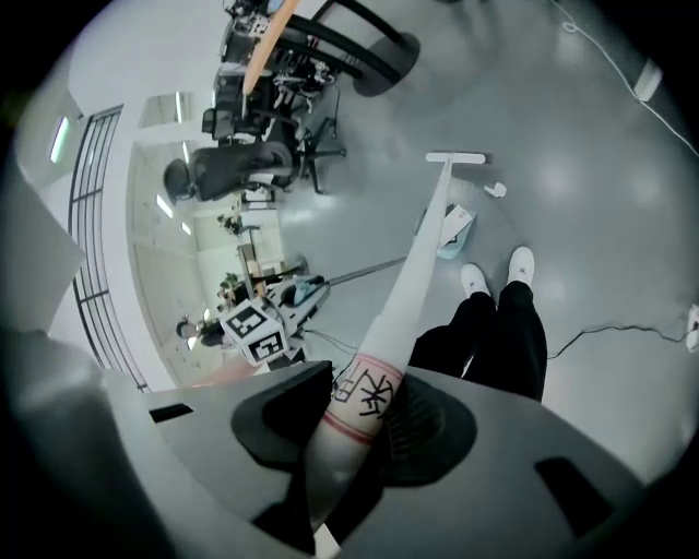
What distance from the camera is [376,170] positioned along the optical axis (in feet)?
3.102

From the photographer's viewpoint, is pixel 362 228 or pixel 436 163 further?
pixel 362 228

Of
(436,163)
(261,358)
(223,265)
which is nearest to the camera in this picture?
(261,358)

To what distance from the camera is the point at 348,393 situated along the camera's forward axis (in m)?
0.071

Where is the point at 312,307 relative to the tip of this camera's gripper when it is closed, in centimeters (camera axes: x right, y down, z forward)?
(-6.3, -0.3, 18.5)

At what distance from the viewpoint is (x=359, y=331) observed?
1.493 m

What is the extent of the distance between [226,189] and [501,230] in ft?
5.486

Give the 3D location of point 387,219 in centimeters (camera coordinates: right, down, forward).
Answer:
(22.2, -37.4, 98.7)

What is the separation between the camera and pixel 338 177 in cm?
122.6

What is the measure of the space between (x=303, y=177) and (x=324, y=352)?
7.614 ft

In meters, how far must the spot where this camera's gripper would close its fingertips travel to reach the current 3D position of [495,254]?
0.803

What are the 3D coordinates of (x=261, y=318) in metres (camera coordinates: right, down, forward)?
(-0.141, 0.061, 0.235)

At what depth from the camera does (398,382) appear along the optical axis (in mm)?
74

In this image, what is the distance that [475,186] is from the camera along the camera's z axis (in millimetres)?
571

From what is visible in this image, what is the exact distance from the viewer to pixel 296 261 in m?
2.249

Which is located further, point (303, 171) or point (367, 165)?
point (303, 171)

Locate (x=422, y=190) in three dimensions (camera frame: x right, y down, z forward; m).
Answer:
(0.371, -0.470, 0.769)

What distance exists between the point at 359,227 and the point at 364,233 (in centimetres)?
6.2

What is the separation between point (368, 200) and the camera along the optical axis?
105.7cm

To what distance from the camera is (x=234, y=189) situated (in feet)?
3.283

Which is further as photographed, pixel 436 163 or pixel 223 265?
pixel 223 265

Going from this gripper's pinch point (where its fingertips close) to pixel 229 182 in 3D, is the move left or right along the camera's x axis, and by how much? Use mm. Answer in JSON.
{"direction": "left", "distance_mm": 865}

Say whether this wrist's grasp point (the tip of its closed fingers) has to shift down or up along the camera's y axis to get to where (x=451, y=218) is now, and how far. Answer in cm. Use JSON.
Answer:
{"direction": "up", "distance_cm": 34.2}

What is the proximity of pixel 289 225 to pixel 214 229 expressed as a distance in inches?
209.56

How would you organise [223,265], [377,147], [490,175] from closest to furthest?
[490,175] → [377,147] → [223,265]

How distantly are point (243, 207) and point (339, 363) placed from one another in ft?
9.306

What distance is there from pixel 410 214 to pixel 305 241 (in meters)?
1.378
